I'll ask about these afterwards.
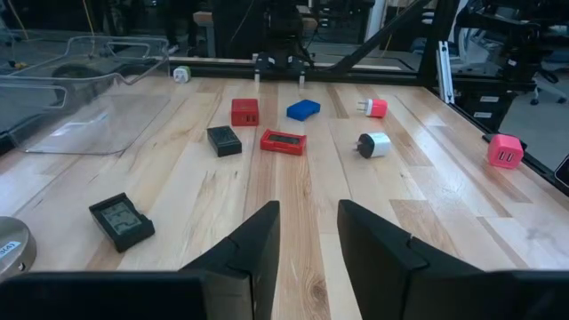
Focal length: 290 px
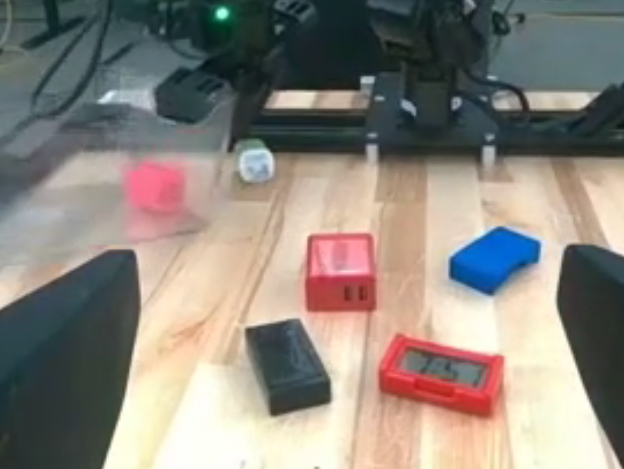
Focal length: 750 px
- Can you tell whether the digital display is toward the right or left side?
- Right
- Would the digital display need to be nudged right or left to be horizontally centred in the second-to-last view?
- Right
